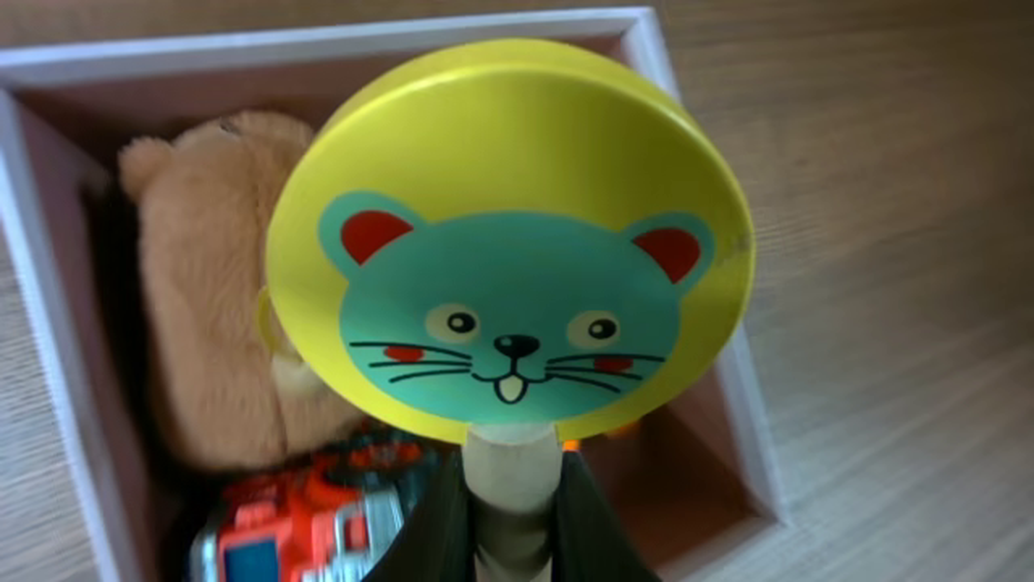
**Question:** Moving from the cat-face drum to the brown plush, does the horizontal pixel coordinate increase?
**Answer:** no

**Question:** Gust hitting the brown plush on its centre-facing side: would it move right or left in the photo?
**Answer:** left

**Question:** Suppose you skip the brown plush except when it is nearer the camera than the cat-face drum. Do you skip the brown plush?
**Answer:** yes

